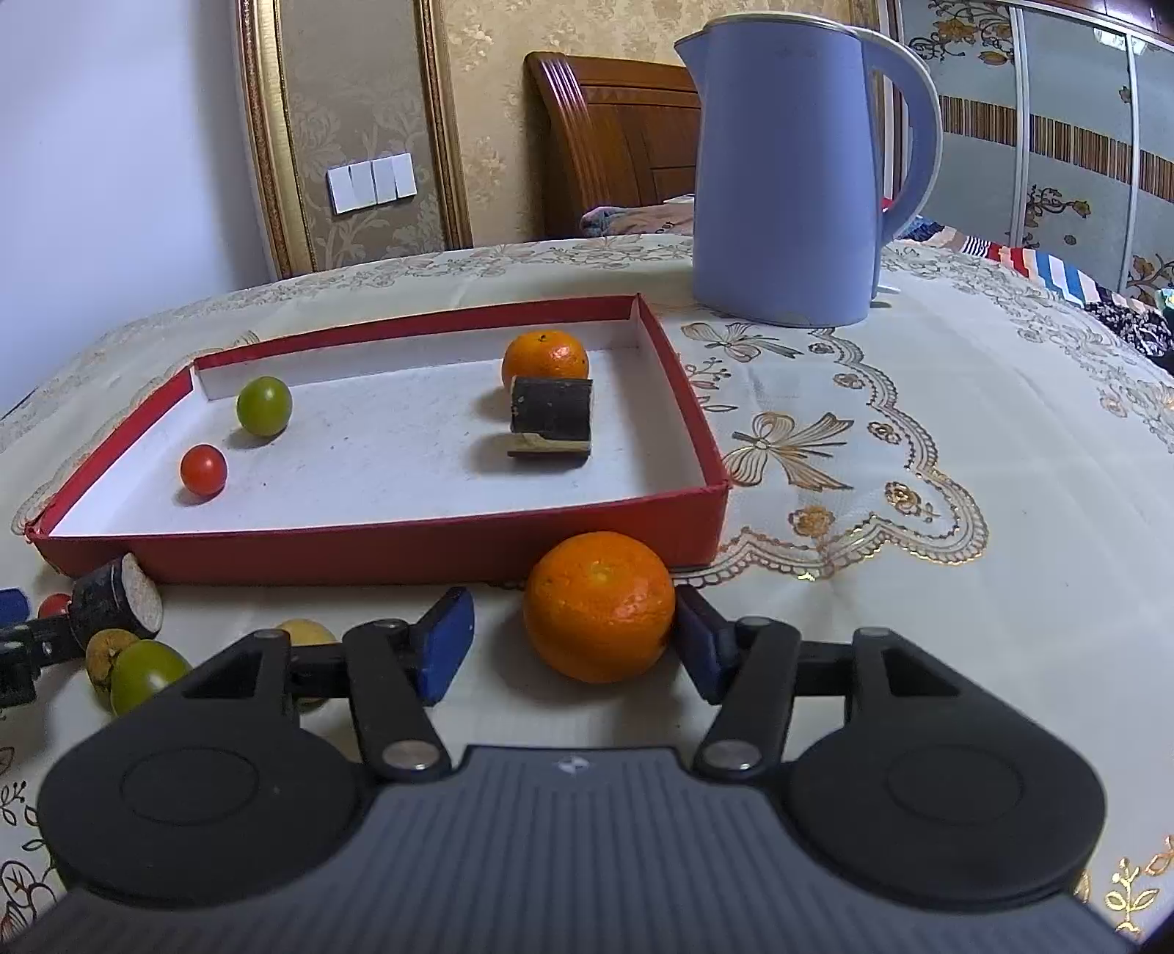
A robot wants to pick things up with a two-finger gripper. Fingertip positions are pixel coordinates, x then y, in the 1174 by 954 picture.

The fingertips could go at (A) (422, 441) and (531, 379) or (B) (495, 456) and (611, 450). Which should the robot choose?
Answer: B

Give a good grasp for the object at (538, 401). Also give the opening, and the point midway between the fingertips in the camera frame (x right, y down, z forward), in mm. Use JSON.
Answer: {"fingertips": [[493, 486], [610, 409]], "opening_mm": 72, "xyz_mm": [-7, -10, 233]}

